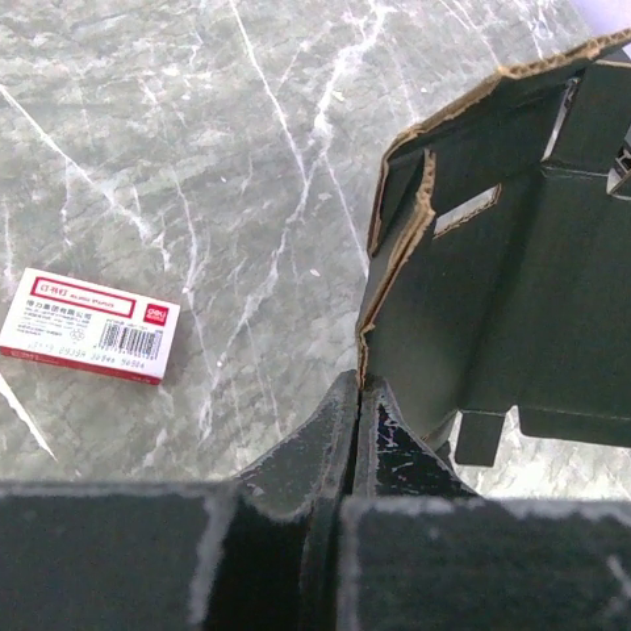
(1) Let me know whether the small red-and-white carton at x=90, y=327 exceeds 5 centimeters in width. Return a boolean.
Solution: false
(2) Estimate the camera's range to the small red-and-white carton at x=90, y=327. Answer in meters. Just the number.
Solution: 0.255
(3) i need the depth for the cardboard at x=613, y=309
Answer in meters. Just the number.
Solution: 0.214
